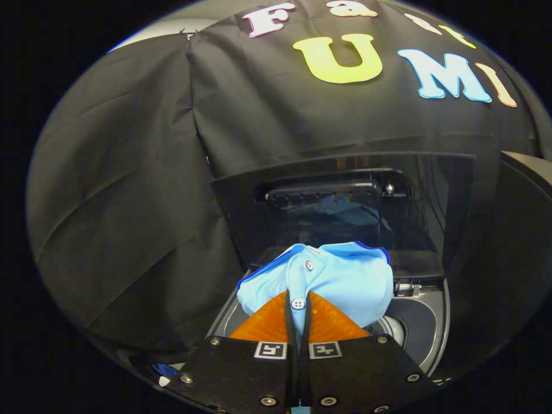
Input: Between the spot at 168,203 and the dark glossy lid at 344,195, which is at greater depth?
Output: the spot at 168,203
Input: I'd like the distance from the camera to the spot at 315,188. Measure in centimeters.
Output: 21.5 cm
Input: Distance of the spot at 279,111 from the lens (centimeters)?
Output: 61.8 cm
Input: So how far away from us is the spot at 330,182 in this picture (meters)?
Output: 0.209 m
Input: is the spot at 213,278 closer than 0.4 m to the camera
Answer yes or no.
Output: no
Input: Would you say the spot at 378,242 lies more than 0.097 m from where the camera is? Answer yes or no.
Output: yes
